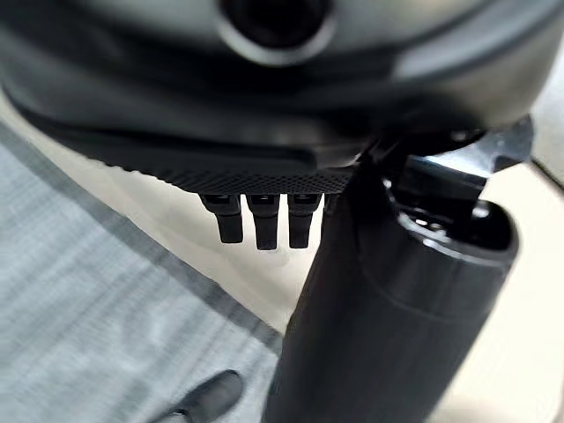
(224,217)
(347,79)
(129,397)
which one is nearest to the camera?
(347,79)

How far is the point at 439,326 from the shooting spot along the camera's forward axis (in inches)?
2.44

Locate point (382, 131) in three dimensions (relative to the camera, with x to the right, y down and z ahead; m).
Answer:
(0.018, -0.019, 0.056)

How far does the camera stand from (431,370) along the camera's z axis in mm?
69

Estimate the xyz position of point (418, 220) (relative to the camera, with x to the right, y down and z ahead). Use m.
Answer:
(0.028, 0.000, 0.060)

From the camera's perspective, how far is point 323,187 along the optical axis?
0.09 meters

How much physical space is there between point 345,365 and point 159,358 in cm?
63.3

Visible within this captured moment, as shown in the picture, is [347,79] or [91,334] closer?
[347,79]

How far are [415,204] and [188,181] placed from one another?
0.209 feet

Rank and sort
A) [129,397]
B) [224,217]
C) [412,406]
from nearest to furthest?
[412,406], [224,217], [129,397]

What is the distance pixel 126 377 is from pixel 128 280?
0.20 metres

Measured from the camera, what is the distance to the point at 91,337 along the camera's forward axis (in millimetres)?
550

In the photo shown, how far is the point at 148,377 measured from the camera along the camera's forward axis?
0.56 m

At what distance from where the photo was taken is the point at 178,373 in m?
0.57

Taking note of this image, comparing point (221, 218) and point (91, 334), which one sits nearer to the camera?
point (221, 218)

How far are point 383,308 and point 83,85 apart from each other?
0.08 metres

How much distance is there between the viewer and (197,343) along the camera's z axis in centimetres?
59.0

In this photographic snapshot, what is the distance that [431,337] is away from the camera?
2.50 inches

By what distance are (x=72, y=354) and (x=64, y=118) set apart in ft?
2.27

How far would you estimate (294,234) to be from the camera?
164mm

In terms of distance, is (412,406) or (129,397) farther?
(129,397)

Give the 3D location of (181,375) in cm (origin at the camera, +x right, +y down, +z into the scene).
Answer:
(-24.2, 32.9, 57.0)

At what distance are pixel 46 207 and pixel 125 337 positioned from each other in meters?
0.34
